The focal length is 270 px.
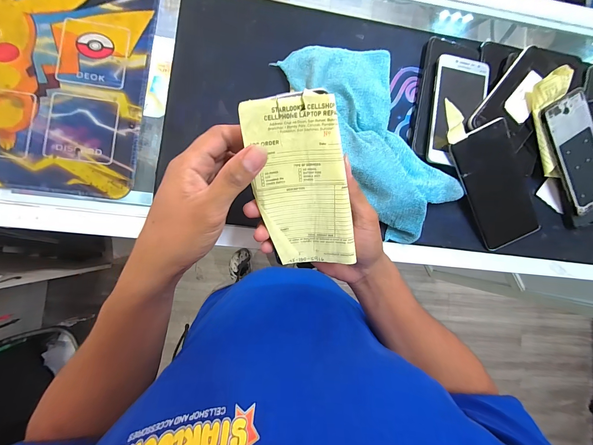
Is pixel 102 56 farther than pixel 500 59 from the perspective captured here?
No

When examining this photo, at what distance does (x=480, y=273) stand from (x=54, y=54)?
1.322m

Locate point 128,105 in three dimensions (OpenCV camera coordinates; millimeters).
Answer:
(-201, -139, 318)

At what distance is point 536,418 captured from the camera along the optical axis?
1.431 m

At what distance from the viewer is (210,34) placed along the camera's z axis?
0.336 m

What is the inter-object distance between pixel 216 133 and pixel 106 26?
0.823 ft

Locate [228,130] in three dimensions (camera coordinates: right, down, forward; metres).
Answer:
(-0.058, -0.077, 0.225)

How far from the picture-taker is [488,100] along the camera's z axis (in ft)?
1.122

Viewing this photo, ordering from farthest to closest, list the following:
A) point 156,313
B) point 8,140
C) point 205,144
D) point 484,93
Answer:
point 484,93 > point 8,140 > point 156,313 > point 205,144

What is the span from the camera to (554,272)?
14.80 inches

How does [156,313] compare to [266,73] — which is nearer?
[156,313]

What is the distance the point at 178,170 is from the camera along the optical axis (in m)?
0.208

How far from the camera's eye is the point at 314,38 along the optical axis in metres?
0.348

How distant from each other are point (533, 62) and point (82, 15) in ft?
1.883

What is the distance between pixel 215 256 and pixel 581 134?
1314mm

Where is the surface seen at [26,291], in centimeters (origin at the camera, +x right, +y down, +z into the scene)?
(-125.1, 31.7, 123.5)

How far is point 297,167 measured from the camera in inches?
9.20

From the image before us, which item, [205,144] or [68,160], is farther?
[68,160]

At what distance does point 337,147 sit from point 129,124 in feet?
0.841

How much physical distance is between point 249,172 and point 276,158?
0.032 m

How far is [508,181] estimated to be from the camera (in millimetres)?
343

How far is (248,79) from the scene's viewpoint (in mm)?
339

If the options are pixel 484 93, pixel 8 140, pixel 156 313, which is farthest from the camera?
pixel 484 93
